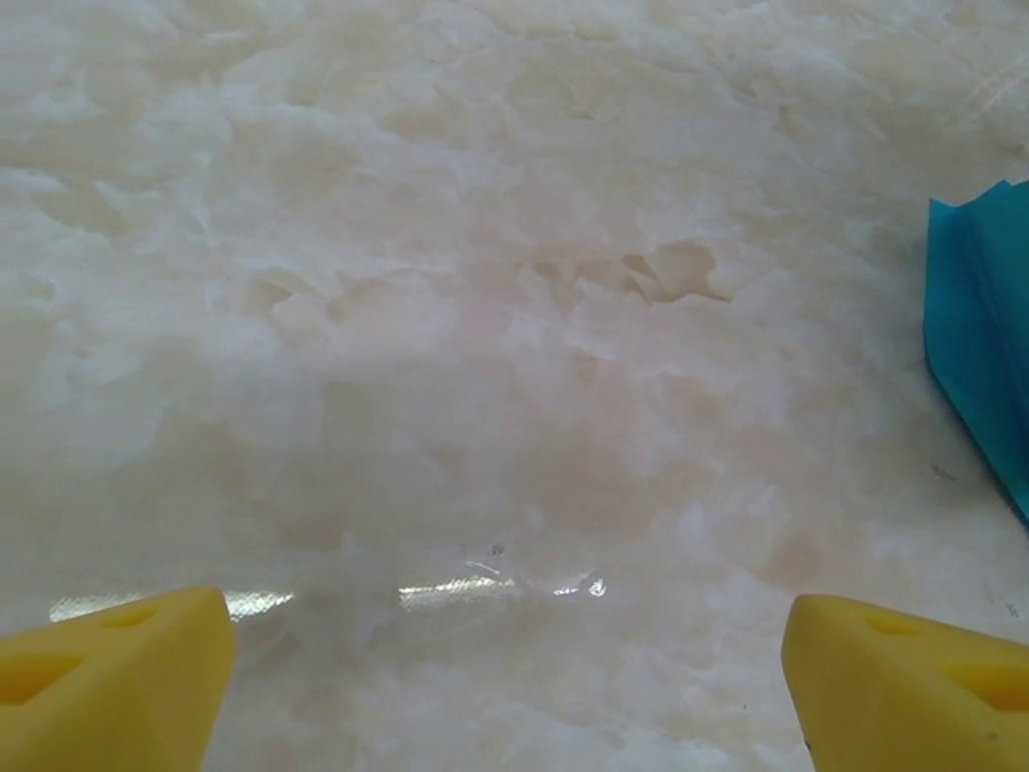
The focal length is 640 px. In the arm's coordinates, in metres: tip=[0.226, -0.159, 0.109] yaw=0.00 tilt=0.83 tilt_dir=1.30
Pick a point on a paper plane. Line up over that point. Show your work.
Paper plane: at (981, 346)
Where the gripper would land: (412, 618)
Gap right in the image ≈ 0.229 m
Gap up in the image ≈ 0.106 m
Image right, in the arm's axes = (cos(yaw), sin(yaw)) = (cos(0.00), sin(0.00)) = (1.000, 0.000)
Image up, in the arm's axes = (-sin(yaw), cos(yaw)) = (0.000, 1.000)
Move = gap right × image right + gap up × image up = 0.229 × (1.000, 0.000) + 0.106 × (0.000, 1.000) = (0.229, 0.106) m
Target = tip + move = (0.226, -0.159) + (0.229, 0.106) = (0.455, -0.053) m
Distance to move = √(0.229² + 0.106²) = 0.252 m
Lined up to begin with (within 0.02 m)? 0.252 ≥ 0.02, so no
